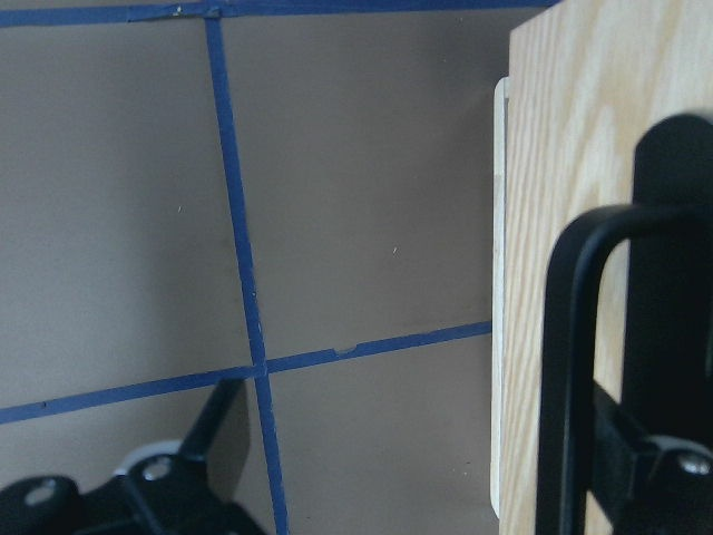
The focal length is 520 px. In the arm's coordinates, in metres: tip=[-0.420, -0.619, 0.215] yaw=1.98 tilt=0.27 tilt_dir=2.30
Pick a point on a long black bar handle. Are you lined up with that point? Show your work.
Long black bar handle: pixel (591, 239)
Going straight down, the gripper lands at: (312, 285)
Offset right in the image ~ 0.034 m
Offset up in the image ~ 0.048 m
Image right, in the arm's axes = (cos(yaw), sin(yaw)) = (cos(1.98), sin(1.98)) = (-0.398, 0.917)
Image up, in the arm's axes = (-sin(yaw), cos(yaw)) = (-0.917, -0.398)
Move = offset right * image right + offset up * image up = 0.034 * (-0.398, 0.917) + 0.048 * (-0.917, -0.398) = (-0.058, 0.012) m
Target = tip + move = (-0.420, -0.619) + (-0.058, 0.012) = (-0.478, -0.607) m
Length of the move = sqrt((-0.058)**2 + 0.012**2) = 0.059 m
Lined up (within 0.02 m)? 0.059 >= 0.02, so no
